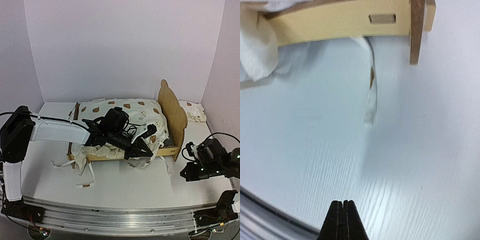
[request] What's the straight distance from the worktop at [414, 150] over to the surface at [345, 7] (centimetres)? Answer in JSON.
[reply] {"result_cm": 15.5}
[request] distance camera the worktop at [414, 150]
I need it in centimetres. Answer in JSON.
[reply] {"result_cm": 18.1}
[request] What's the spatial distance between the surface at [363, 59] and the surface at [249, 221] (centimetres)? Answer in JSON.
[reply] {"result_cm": 31.3}
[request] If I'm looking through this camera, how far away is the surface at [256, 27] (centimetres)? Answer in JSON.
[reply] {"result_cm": 11.8}
